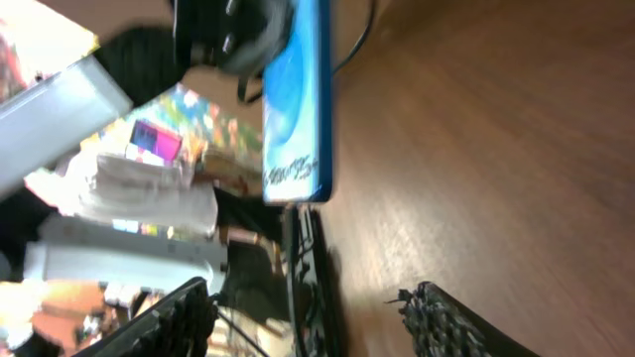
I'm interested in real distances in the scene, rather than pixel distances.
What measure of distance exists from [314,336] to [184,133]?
2541mm

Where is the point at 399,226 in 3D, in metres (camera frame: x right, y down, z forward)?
(0.111, 0.065, 0.424)

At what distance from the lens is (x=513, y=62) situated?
380mm

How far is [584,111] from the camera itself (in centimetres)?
28.9

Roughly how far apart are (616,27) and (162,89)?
417mm

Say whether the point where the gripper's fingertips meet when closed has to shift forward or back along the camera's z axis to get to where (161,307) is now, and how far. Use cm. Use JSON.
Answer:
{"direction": "back", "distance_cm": 2.3}

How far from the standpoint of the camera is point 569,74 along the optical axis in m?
0.316

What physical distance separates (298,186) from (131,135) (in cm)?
267.8

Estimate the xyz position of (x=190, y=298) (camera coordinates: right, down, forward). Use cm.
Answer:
(-3.1, 3.0, 8.0)

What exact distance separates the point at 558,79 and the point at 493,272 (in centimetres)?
20.5

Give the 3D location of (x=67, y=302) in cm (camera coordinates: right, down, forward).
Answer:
(-239.7, 121.9, 310.0)

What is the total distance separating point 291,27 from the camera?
0.156 metres

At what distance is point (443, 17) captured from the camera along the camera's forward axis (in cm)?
54.5

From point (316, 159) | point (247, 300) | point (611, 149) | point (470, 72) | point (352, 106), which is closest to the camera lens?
point (316, 159)

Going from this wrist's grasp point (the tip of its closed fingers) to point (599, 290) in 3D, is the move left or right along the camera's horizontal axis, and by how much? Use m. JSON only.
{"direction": "right", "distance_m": 0.205}

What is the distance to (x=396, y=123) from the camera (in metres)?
0.530

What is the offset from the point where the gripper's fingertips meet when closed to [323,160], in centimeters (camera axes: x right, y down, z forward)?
(0.4, -4.2, 3.5)

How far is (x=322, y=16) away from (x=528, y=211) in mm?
268

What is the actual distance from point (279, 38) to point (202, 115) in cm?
262.8

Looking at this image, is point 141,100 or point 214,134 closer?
point 141,100

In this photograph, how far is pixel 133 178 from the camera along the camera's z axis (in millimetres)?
1303

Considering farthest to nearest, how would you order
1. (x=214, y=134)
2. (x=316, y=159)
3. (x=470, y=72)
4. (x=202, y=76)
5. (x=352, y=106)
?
(x=214, y=134) → (x=202, y=76) → (x=352, y=106) → (x=470, y=72) → (x=316, y=159)

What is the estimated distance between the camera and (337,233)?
0.542 meters

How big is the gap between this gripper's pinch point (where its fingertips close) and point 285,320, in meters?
0.378

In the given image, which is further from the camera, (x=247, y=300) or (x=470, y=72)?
(x=470, y=72)

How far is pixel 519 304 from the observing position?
0.267 meters

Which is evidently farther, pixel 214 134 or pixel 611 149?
pixel 214 134
